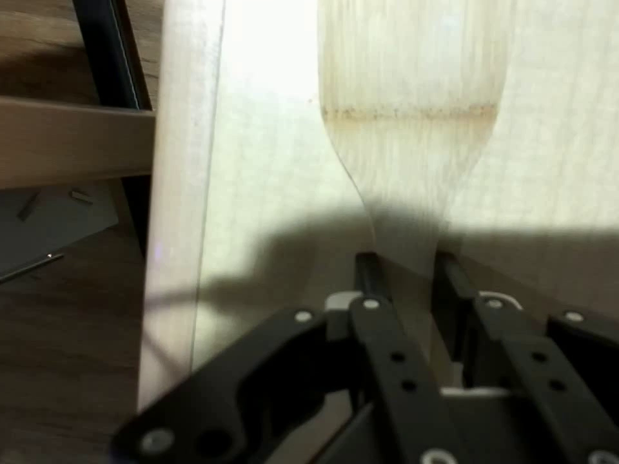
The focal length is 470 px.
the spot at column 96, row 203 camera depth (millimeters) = 793
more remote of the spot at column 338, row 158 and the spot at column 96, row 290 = spot at column 96, row 290
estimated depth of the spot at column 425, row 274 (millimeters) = 169
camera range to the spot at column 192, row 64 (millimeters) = 164
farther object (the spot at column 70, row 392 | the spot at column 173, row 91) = spot at column 70, row 392
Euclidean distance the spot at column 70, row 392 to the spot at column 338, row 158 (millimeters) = 1152
